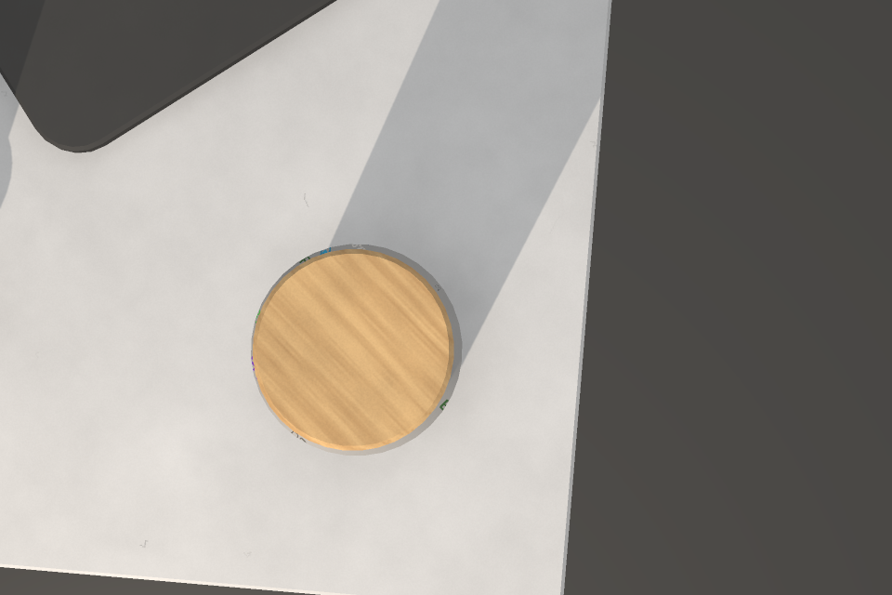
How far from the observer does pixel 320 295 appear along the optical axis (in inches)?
19.83

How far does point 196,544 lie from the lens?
651 mm

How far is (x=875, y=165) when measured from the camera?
136.5 centimetres

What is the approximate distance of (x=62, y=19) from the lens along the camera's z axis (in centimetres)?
65.3

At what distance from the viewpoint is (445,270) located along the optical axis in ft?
2.156

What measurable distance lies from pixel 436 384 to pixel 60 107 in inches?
11.06

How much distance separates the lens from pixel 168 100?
0.653 m

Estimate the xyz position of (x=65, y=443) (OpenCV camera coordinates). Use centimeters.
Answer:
(-19.9, 7.7, 65.4)

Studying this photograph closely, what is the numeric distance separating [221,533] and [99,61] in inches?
10.00

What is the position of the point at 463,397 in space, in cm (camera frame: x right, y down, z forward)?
(0.9, 5.2, 65.4)

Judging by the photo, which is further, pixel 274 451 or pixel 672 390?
pixel 672 390

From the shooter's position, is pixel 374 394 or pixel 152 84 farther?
pixel 152 84

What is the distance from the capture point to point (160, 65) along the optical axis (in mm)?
652

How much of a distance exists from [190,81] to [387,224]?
0.417 feet

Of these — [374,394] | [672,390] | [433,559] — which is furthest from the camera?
[672,390]

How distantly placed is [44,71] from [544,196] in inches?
10.61

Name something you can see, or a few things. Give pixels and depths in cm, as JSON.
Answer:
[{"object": "jar", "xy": [356, 350], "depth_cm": 50.3}]

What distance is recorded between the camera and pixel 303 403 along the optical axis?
502 millimetres
